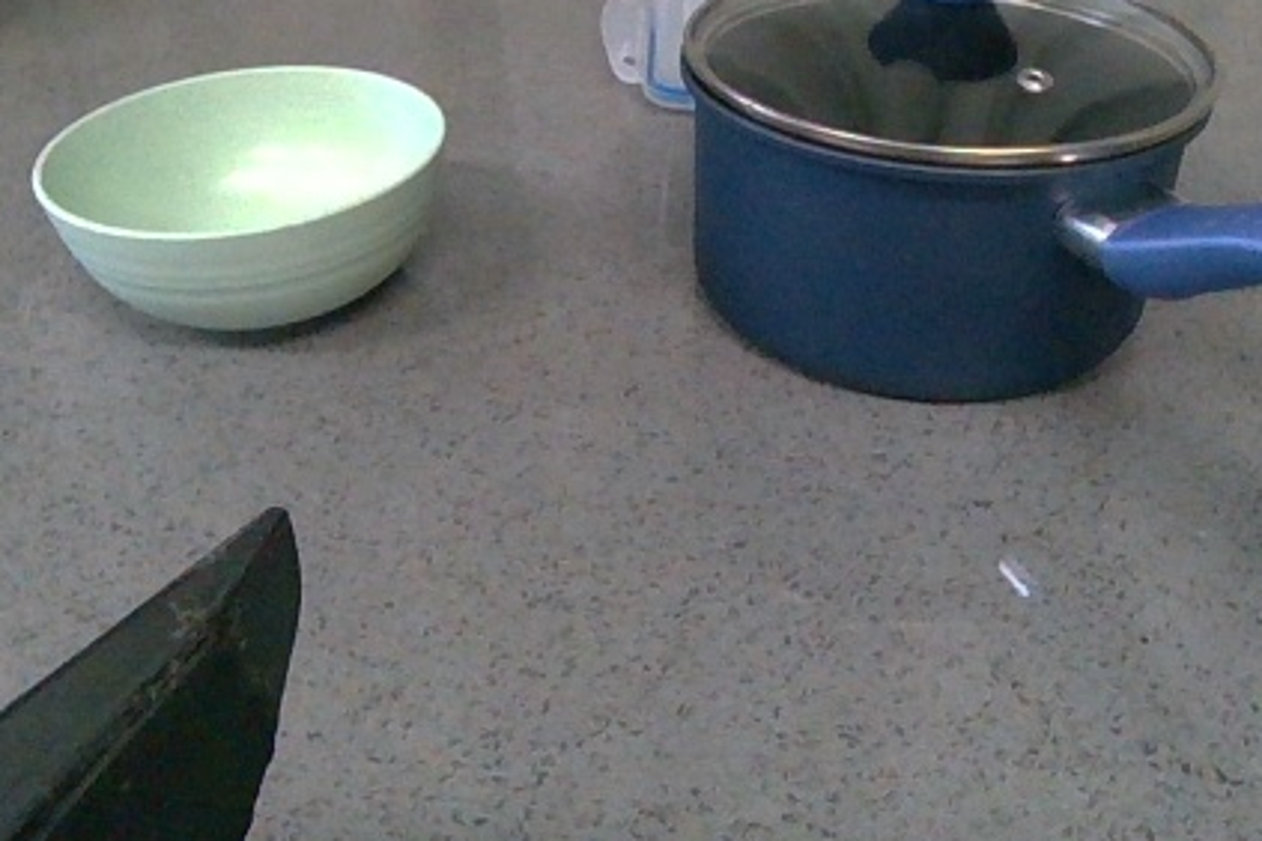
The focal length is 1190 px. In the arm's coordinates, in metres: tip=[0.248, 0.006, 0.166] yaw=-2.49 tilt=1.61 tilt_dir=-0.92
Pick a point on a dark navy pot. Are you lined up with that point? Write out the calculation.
Dark navy pot: at (953, 186)
Going straight down, the gripper lands: below the image
Error right in the image ≈ 0.064 m
Error up in the image ≈ 0.211 m
Image right, in the arm's axes = (cos(yaw), sin(yaw)) = (cos(-2.49), sin(-2.49)) = (-0.795, -0.606)
Image up, in the arm's axes = (-sin(yaw), cos(yaw)) = (0.606, -0.795)
Move = error right × image right + error up × image up = 0.064 × (-0.795, -0.606) + 0.211 × (0.606, -0.795) = (0.077, -0.207) m
Goal = tip + move = (0.248, 0.006) + (0.077, -0.207) = (0.325, -0.201) m
Distance to move = √(0.077² + (-0.207)²) = 0.221 m
Lined up (within 0.02 m)? 0.221 ≥ 0.02, so no
